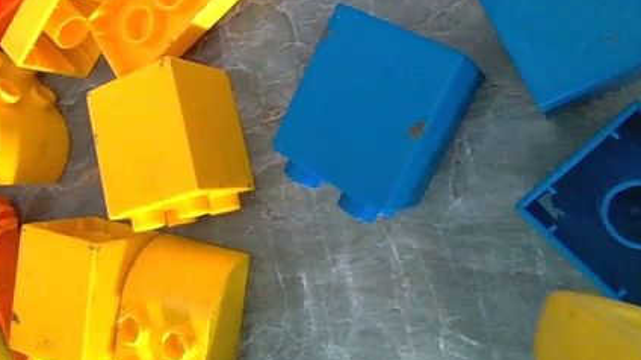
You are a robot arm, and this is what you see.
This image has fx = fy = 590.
If the gripper moved a little to the right in this view, would it get closer to the yellow brick located at (74, 260)?
[a] yes [b] no
Answer:
b
Turn the image a quarter turn anticlockwise: which of the yellow brick located at (74, 260) or the yellow cube located at (168, 139) is then nearer the left-hand edge?
[a] the yellow brick [b] the yellow cube
Answer:
b
Which of the image's two halves, right or left, should you print if you want the yellow brick located at (74, 260) in the print?
[a] right [b] left
Answer:
b
Loading items starting from the right side of the image, is the blue brick located at (384, 94) loaded before or after the yellow cube located at (168, 139)?
[a] after [b] before
Answer:
b
Swiping on a touchscreen showing this image from the yellow cube located at (168, 139) straight over to the blue brick located at (384, 94), would the swipe go left or right?
[a] left [b] right
Answer:
b
